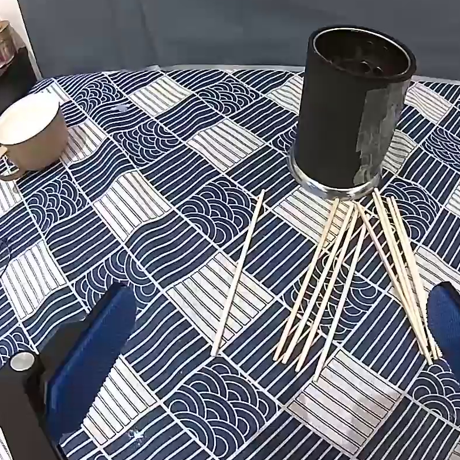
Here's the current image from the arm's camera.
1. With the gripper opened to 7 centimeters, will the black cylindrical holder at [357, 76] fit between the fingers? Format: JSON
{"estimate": false}
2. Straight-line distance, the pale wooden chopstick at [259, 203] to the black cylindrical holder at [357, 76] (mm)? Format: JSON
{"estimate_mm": 176}
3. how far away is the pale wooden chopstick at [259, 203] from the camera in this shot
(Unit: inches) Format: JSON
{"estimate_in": 15.7}
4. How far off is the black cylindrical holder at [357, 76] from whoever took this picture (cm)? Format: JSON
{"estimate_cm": 29.9}
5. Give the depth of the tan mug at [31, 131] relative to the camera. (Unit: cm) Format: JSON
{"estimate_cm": 36.9}
